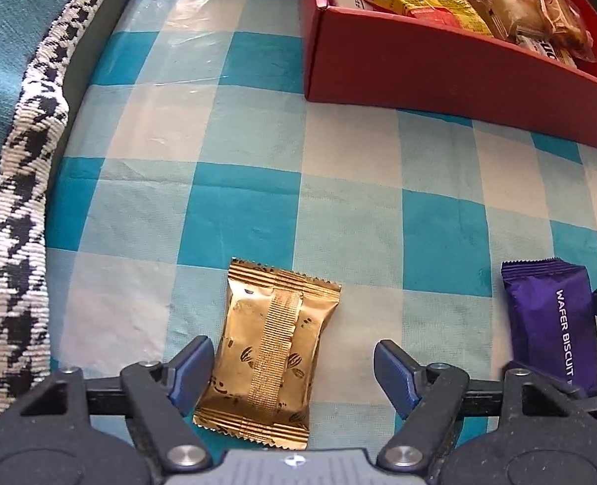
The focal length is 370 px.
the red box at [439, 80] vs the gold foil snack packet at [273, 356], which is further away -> That would be the red box.
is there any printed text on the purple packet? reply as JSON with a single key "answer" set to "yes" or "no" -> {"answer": "yes"}
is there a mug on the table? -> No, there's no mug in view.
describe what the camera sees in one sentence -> A black two-fingered gripper is positioned around a gold foil packet on a blue-and-white checked cloth, with a purple wafer biscuit packet to the right and a red box of wrapped items at the top.
